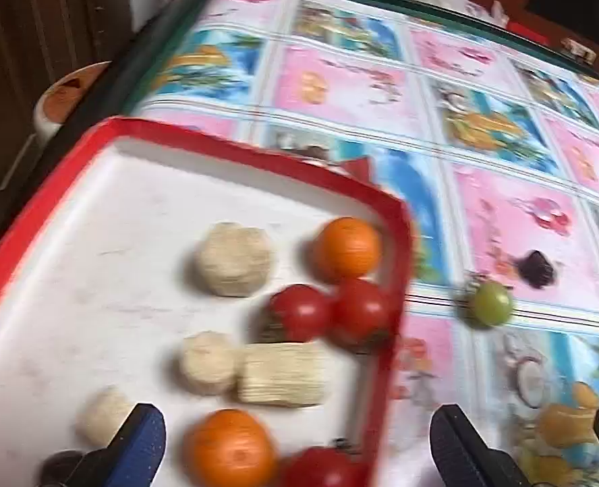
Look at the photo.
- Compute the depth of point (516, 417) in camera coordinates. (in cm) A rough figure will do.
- 20 centimeters from the camera.
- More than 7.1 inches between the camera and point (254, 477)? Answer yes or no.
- no
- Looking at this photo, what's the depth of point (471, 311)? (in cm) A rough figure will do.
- Close to 23 centimeters.
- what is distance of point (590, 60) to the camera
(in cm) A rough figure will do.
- Depth: 141 centimeters.
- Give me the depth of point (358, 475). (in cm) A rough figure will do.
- 15 centimeters or so.
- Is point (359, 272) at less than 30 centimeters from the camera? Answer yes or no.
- yes
